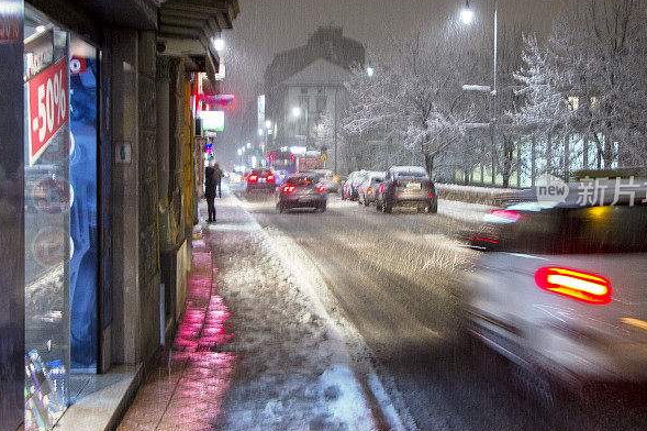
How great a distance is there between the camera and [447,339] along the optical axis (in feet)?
24.6

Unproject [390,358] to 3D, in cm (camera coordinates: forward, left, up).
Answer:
(674, -62, -132)

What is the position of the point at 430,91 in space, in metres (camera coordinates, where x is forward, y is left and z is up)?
(44.40, -6.58, 7.62)

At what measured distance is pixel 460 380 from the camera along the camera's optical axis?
597 cm

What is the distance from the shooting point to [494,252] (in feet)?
19.4

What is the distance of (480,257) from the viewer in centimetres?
610

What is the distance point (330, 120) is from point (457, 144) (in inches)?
906

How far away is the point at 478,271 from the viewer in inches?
242

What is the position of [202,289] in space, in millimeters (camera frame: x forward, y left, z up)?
(10666, 1759, -1078)

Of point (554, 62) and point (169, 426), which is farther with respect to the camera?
point (554, 62)

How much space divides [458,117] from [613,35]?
15.2 meters

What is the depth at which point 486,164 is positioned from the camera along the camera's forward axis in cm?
4655

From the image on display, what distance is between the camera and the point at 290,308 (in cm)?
915

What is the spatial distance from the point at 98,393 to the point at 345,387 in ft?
6.08

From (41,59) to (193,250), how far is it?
1102cm

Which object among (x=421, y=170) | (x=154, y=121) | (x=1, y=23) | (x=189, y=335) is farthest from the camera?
(x=421, y=170)

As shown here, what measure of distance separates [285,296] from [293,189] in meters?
19.0

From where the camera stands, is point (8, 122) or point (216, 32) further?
point (216, 32)

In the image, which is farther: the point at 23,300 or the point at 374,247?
the point at 374,247

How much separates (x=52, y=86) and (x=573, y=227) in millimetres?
3756

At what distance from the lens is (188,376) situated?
20.4 feet

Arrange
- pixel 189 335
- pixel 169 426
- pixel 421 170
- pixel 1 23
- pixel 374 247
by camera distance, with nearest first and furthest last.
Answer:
pixel 1 23, pixel 169 426, pixel 189 335, pixel 374 247, pixel 421 170

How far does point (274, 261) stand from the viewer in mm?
13751
